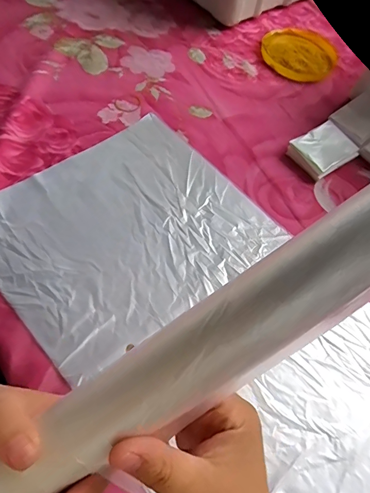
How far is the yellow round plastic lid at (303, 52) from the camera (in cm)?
69.2
